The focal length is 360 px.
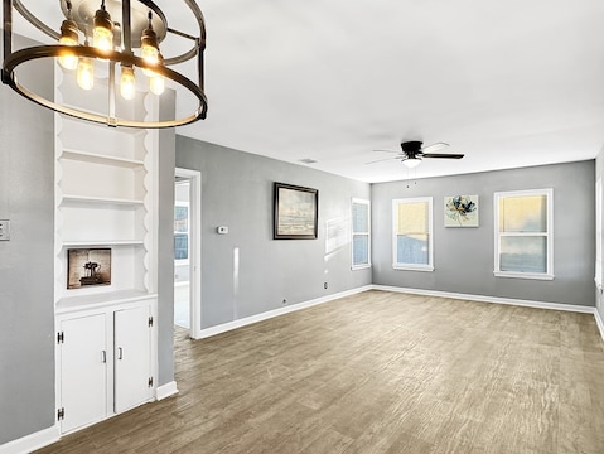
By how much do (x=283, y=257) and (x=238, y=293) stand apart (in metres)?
1.12

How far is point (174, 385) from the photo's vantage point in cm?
308

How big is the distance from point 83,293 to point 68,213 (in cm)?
64

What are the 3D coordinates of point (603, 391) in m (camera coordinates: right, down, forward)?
(2.59, 1.42, 3.19)

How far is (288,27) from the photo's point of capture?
2.17m

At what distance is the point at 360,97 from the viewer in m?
3.29

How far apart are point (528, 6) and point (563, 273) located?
18.7 feet

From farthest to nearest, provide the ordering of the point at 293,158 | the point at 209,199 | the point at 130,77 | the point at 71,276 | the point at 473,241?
the point at 473,241
the point at 293,158
the point at 209,199
the point at 71,276
the point at 130,77

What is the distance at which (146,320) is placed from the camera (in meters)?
2.90

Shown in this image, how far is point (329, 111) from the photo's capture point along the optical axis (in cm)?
365

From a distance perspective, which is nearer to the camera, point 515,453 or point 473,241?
point 515,453

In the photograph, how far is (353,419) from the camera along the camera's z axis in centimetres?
269

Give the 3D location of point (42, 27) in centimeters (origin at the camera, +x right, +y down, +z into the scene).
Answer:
(-95, -73, 130)

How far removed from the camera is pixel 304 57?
255cm

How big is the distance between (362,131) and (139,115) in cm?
250

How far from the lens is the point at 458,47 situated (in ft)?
7.97

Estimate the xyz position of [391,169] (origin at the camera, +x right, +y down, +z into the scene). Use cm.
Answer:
(167, -108, 688)

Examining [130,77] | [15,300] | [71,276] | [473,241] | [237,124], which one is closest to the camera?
[130,77]

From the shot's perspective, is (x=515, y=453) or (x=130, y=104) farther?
(x=130, y=104)

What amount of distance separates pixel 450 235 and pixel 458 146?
2786mm

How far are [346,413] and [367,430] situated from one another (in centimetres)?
27

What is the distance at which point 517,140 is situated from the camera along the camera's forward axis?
478 centimetres

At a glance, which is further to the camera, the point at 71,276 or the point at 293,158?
the point at 293,158
